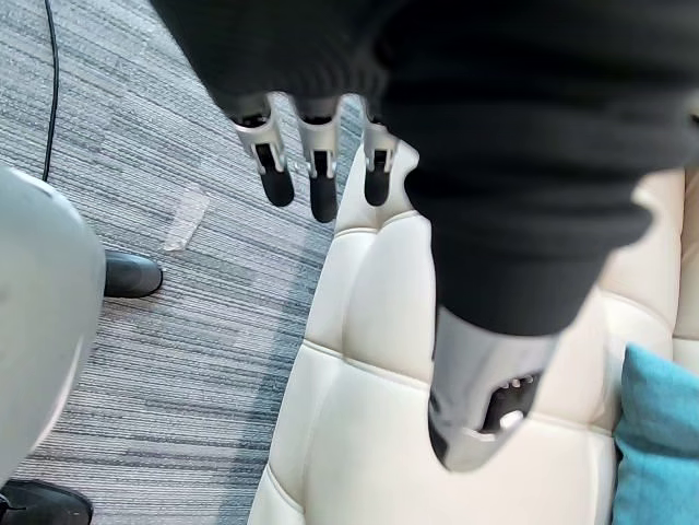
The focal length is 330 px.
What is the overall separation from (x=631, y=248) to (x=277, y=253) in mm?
591

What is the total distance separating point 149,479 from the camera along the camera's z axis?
0.531 m

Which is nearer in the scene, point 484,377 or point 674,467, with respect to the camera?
point 484,377

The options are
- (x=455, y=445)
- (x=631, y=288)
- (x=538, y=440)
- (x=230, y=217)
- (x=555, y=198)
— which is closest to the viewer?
(x=555, y=198)

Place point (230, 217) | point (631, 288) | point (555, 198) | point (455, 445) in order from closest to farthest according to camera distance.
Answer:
1. point (555, 198)
2. point (455, 445)
3. point (631, 288)
4. point (230, 217)

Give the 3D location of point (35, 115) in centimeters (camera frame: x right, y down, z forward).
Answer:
(-47.7, -23.1, 48.2)

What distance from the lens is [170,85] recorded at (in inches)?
22.78

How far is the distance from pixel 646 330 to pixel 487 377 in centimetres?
58.4

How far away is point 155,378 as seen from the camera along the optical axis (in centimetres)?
54.3

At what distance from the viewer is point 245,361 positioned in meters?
0.613

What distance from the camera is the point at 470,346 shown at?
6.7cm

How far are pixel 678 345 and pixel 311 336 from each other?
0.627 meters

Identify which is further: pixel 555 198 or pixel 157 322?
pixel 157 322

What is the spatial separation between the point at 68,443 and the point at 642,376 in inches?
31.17

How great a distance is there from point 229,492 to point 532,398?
682 mm

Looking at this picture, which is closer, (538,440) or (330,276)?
(538,440)

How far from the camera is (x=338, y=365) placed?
0.422m

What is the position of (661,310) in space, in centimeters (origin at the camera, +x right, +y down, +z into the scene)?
(48.2, 6.1, 52.5)

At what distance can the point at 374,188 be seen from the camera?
0.178 meters

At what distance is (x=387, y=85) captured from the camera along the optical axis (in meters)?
0.060

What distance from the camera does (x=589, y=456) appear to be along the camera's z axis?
0.383 m

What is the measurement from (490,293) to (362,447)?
327mm

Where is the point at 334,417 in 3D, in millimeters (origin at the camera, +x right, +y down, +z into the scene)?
(-28, 169, 385)
